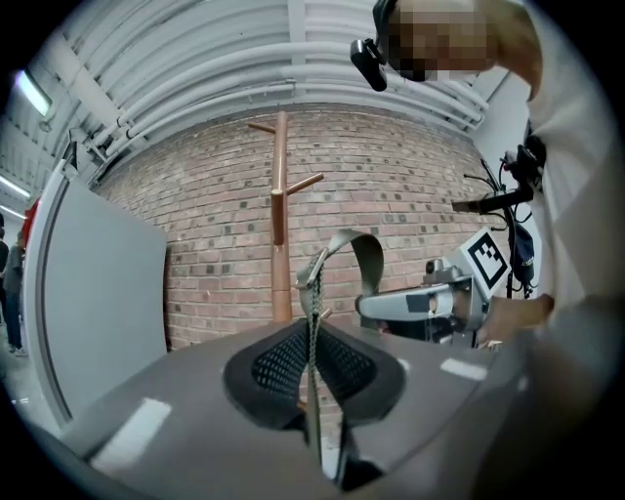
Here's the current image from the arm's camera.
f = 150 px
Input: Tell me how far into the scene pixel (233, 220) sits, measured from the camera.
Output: about 24.4 in
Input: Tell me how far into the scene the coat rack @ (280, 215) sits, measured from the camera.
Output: about 8.0 in
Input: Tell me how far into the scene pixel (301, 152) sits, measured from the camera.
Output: about 28.0 in
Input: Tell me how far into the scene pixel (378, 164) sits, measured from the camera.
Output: about 27.9 in
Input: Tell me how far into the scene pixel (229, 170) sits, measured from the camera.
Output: about 27.0 in
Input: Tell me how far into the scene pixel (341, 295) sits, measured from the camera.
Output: about 21.7 in
